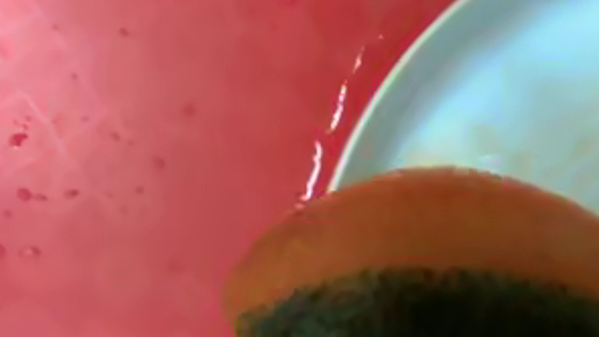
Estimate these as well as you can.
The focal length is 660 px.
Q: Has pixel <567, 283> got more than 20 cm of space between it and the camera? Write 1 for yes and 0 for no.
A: 0
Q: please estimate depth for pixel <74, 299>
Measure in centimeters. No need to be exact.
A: Estimated at 16 cm.
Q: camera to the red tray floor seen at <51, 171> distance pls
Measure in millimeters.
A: Somewhere near 163 mm.
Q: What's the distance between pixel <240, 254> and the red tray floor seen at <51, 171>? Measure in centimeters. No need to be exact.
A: Roughly 5 cm.
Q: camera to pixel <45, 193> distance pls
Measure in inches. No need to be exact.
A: Pixel <45, 193> sits about 6 in away.
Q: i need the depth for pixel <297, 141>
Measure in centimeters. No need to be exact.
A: About 16 cm.
